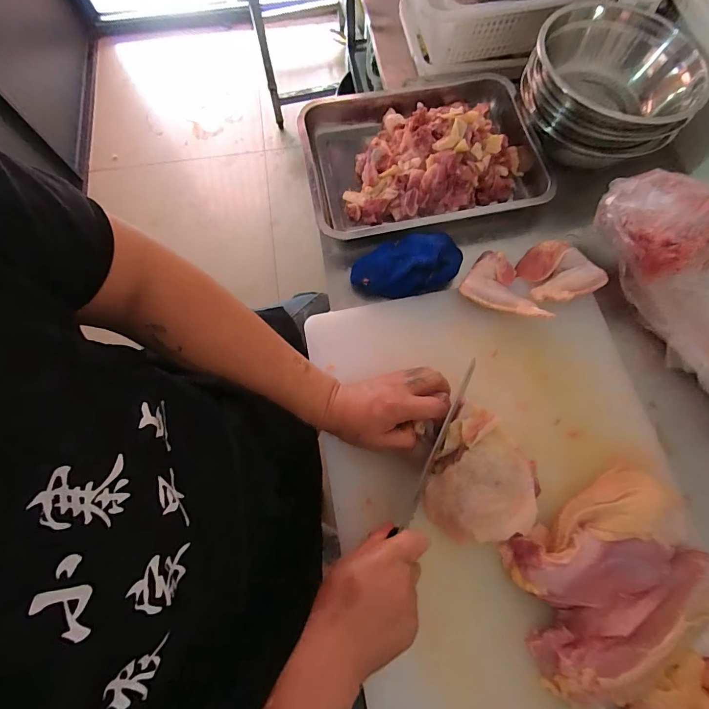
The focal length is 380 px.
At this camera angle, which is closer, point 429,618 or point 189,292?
point 189,292

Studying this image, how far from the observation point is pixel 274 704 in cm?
30.4

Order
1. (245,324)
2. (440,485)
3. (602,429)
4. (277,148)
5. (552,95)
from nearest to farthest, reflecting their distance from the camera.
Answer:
(245,324)
(440,485)
(602,429)
(552,95)
(277,148)

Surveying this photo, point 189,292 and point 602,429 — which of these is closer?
point 189,292

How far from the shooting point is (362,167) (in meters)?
0.585

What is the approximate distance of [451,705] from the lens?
40.3 centimetres

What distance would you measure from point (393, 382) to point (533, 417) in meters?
0.195

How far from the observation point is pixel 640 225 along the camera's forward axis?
0.451 meters

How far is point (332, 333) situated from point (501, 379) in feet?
0.753

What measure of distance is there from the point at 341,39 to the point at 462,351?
5.982 feet

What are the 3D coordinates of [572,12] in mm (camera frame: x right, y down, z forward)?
(324, -509, 557)

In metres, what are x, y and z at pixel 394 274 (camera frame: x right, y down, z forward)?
(0.054, -0.107, 0.507)

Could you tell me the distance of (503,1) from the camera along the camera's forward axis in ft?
1.917

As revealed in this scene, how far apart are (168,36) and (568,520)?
2.326m

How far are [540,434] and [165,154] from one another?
1751 mm

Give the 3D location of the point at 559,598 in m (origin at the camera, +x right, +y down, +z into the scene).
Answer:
(0.206, 0.245, 0.388)

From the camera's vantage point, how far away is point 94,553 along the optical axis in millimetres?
228

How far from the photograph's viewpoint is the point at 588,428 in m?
0.474

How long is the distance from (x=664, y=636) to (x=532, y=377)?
10.79 inches

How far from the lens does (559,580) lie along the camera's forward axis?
0.389 m

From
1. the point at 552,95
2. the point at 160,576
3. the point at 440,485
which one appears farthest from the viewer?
the point at 552,95

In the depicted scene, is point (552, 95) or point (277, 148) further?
point (277, 148)

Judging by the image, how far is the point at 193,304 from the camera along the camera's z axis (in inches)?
13.52
